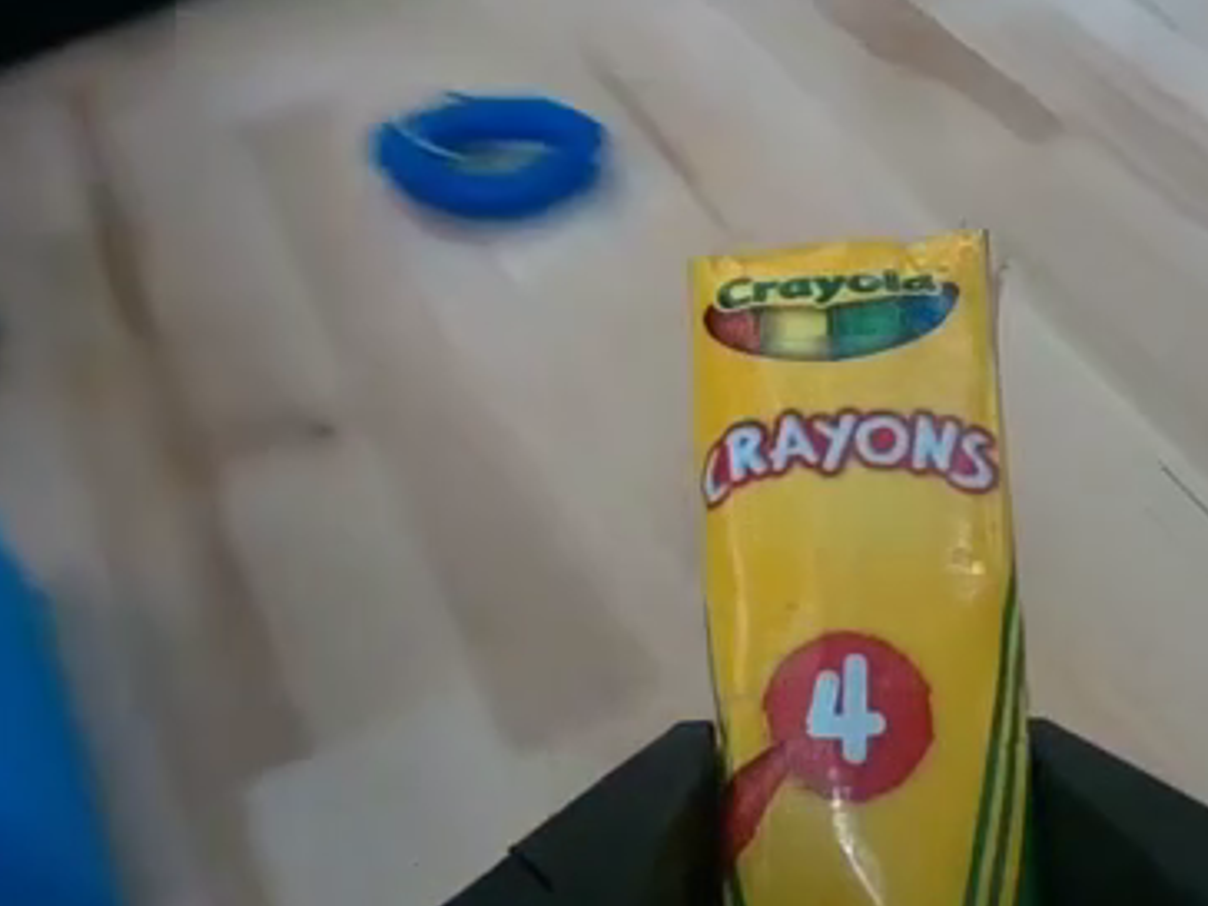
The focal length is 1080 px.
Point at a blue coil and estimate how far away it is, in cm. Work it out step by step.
Pixel: (489, 151)
Edge pixels: (376, 160), (602, 160)
Span in the image = 602 - 376 = 226 px
Actual span ≈ 5.7 cm
Depth = focal length * actual span / span in the image = 1080 * 5.7 / 226 = 27.2 cm
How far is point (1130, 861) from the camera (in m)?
0.077
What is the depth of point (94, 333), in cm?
25.6
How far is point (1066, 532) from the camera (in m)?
0.195
